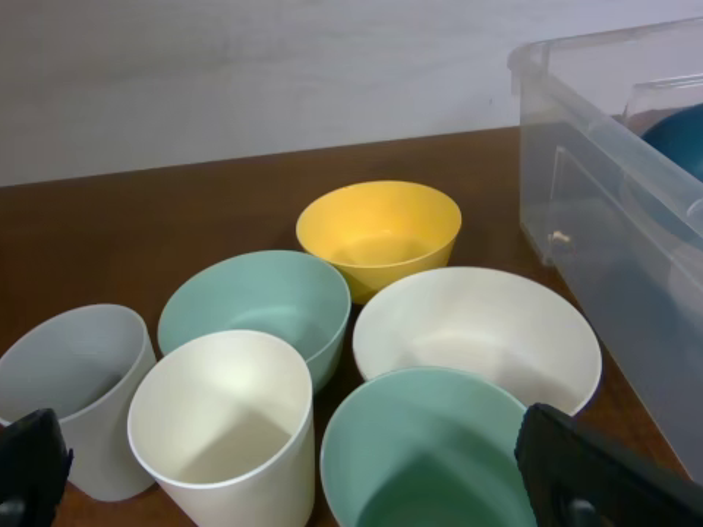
Input: Is the teal cup @ (423, 426) less than 8 cm from where the fingers end?
[A] No [B] Yes
Output: A
Input: Is 8 cm more than the distance from the fingertips to the container @ (652, 246)?
[A] No [B] Yes
Output: A
Input: 31 cm forward along the gripper axis — would that still leave it short of the white bowl @ (469, 319)?
[A] Yes [B] No
Output: B
Input: From the jaws, how far left or right is the white bowl @ (469, 319)?
[A] left 10.7 cm [B] right 10.7 cm
Output: B
